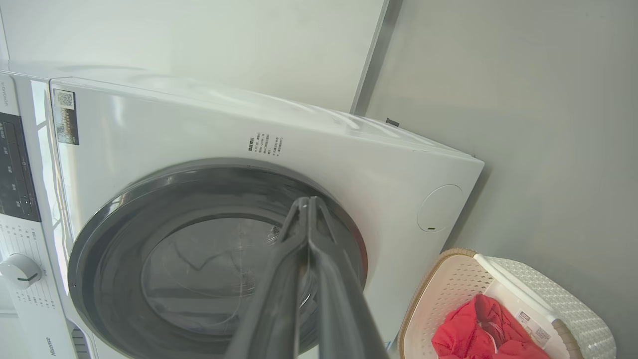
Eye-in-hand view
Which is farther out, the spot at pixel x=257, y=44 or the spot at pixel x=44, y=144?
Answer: The spot at pixel x=257, y=44
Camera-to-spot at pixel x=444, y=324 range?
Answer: ~18.2 inches
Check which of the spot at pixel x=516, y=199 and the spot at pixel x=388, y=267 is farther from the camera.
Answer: The spot at pixel x=388, y=267
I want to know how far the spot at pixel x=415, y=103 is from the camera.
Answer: ~29.9 inches
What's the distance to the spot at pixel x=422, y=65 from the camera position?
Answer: ~29.5 inches
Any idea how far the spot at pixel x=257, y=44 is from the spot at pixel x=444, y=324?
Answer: ~37.8 inches
